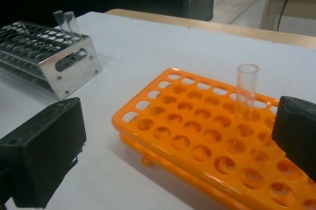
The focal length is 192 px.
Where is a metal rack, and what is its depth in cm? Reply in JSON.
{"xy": [45, 53], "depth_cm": 30.3}
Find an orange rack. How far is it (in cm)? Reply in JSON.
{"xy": [190, 127], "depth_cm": 19.9}
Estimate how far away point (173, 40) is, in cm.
44.8
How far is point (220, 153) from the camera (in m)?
0.170
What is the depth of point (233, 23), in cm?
212.6
